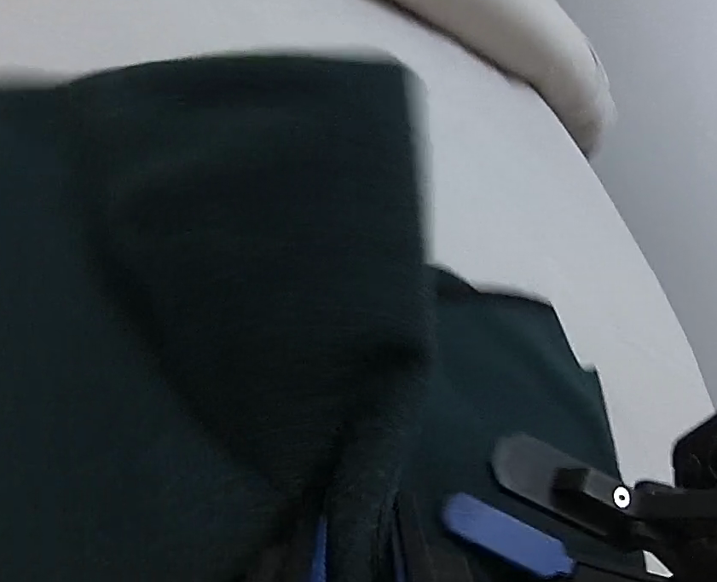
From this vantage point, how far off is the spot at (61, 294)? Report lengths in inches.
6.1 inches

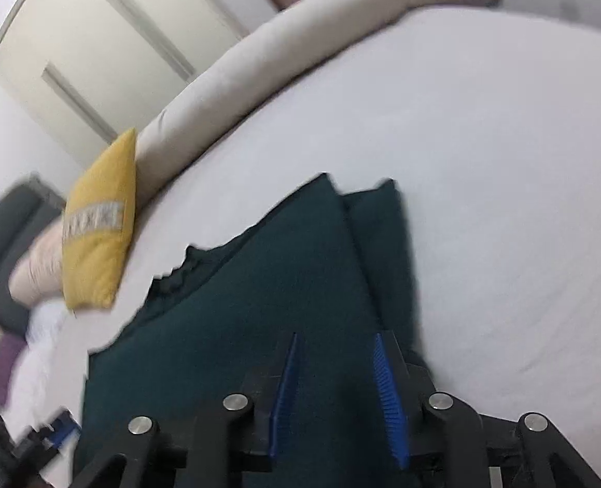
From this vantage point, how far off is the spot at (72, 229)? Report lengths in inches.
22.0 inches

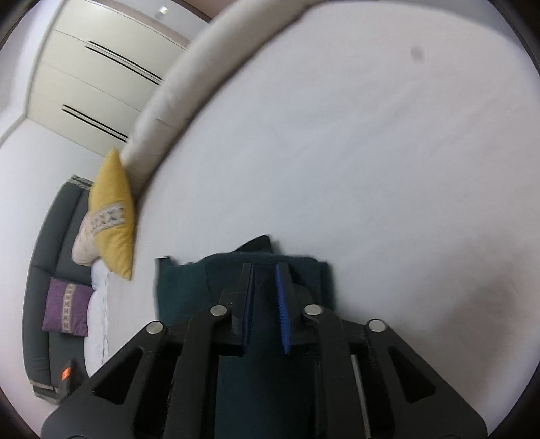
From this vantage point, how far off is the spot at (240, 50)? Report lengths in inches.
12.1 inches

